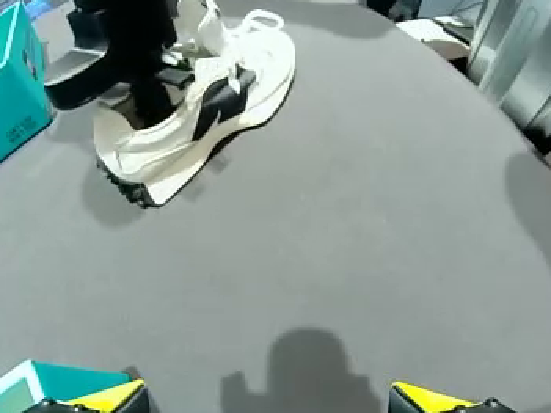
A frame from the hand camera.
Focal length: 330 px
the surface at (x=452, y=222)–the surface at (x=419, y=41) distance: 37.0 centimetres.
distance between the surface at (x=460, y=220) and the surface at (x=250, y=116): 26.7 centimetres.
point-to-point distance the surface at (x=521, y=333)–the surface at (x=107, y=204): 48.6 centimetres.
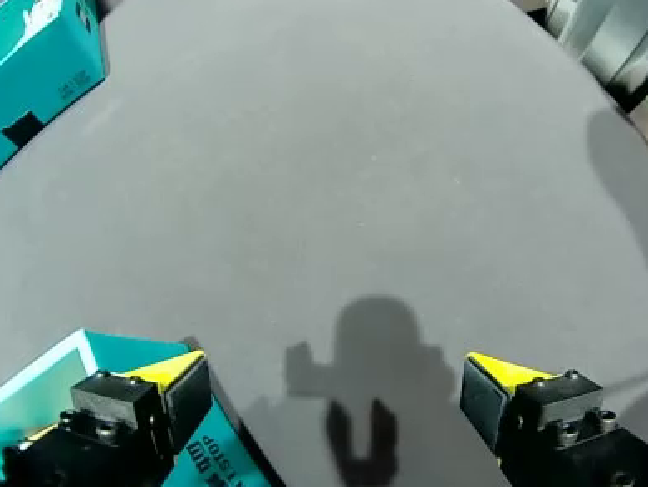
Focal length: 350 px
the surface at (x=210, y=223)–the surface at (x=412, y=356) distance: 21.9 centimetres.
distance between the surface at (x=303, y=349) and the surface at (x=504, y=128): 30.8 centimetres.
point-to-point distance the surface at (x=226, y=424)–the surface at (x=499, y=52): 52.0 centimetres.
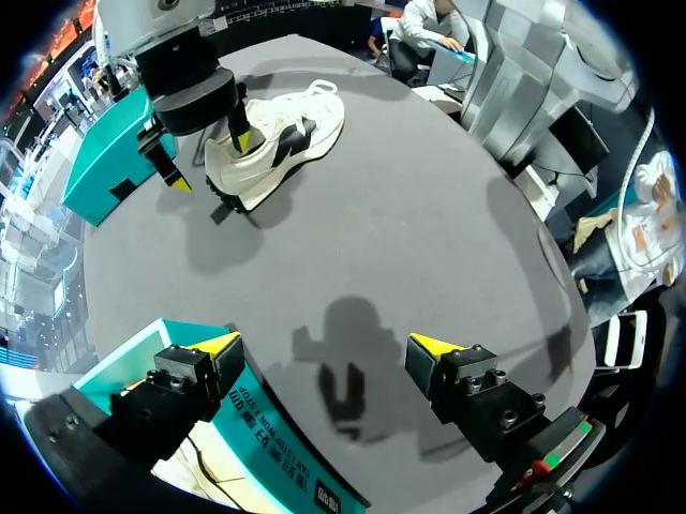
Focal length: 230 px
the surface at (x=249, y=329)–the surface at (x=427, y=233) distance: 29.2 centimetres.
distance between the surface at (x=263, y=221) and the surface at (x=182, y=205): 17.5 centimetres.
point-to-point distance the surface at (x=372, y=123)–the surface at (x=372, y=317): 37.3 centimetres.
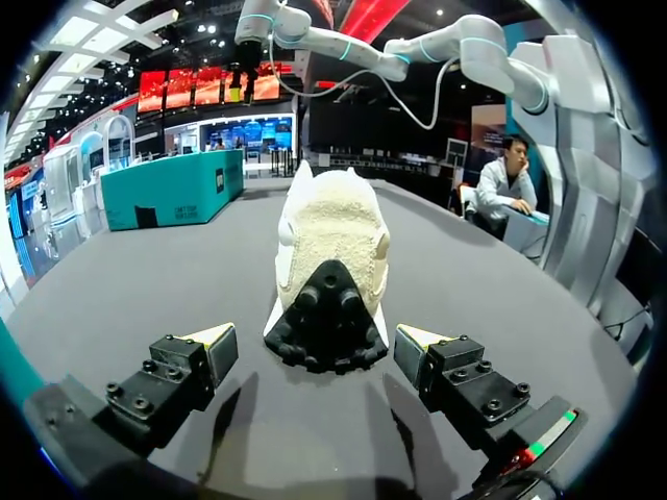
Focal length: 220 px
the surface at (x=174, y=204)–the surface at (x=338, y=238) distance: 40.2 centimetres.
distance between the surface at (x=302, y=355) and the surface at (x=381, y=99): 308.6 centimetres.
point-to-point distance the surface at (x=342, y=259)–the surface at (x=250, y=166): 602.8 centimetres.
